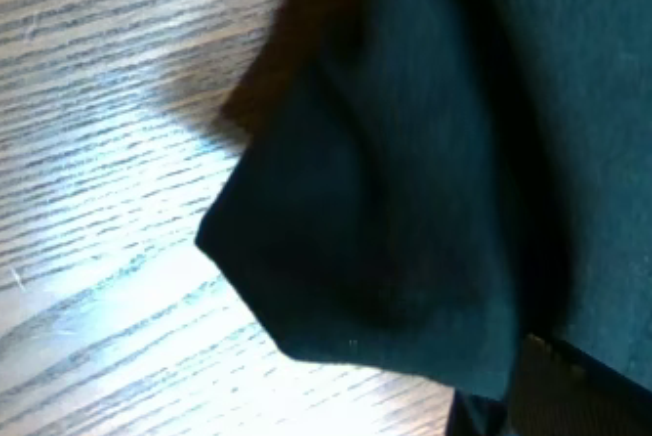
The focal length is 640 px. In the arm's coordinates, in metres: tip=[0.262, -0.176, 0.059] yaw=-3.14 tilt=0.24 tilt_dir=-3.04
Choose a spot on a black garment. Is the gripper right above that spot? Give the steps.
Black garment: pixel (563, 159)
Spot straight below the gripper: (186, 152)
Offset right in the image ≈ 0.076 m
Offset up in the image ≈ 0.009 m
Image right, in the arm's axes = (cos(yaw), sin(yaw)) = (cos(-3.14), sin(-3.14)) = (-1.000, -0.002)
Image up, in the arm's axes = (-sin(yaw), cos(yaw)) = (0.002, -1.000)
Move = offset right · image right + offset up · image up = 0.076 · (-1.000, -0.002) + 0.009 · (0.002, -1.000) = (-0.076, -0.009) m
New position = tip + move = (0.262, -0.176) + (-0.076, -0.009) = (0.186, -0.185) m
Length of the move = √((-0.076)² + (-0.009)²) = 0.077 m
Lined up (within 0.02 m)? 0.077 ≥ 0.02, so no
